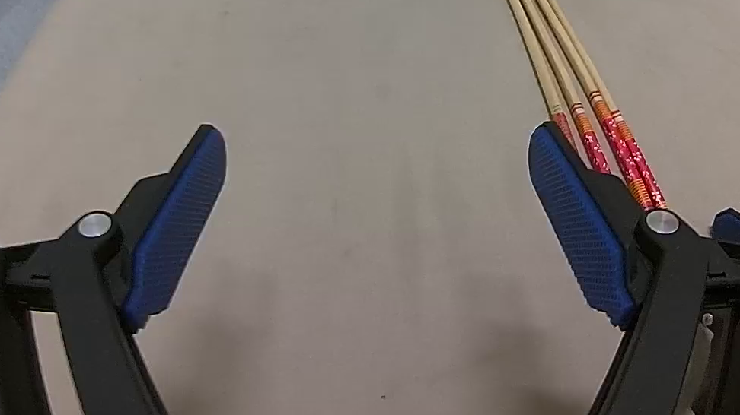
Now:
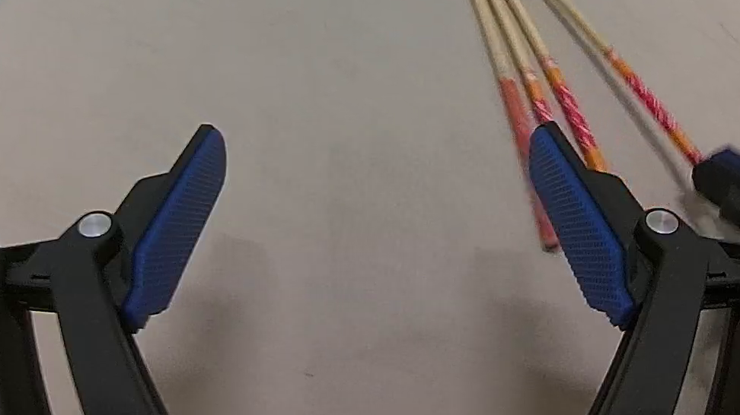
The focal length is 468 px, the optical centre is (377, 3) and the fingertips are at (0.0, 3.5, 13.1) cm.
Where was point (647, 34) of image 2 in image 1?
[681, 66]
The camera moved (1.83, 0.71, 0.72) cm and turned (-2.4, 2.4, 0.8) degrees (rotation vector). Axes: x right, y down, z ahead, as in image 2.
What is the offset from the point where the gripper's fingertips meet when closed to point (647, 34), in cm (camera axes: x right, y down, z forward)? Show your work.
In image 1: (681, 66)
Lens distortion: too large to triangulate
Depth by eye ≈ 23.6 cm
Right of the camera ≈ 15.5 cm
Down from the camera ≈ 1.8 cm
From the fingertips = (right, down, depth) - fingertips = (15.5, 1.8, 23.6) - (0.0, 3.5, 13.1) = (15.5, -1.7, 10.5) cm
Is that point where the fingertips would close? no
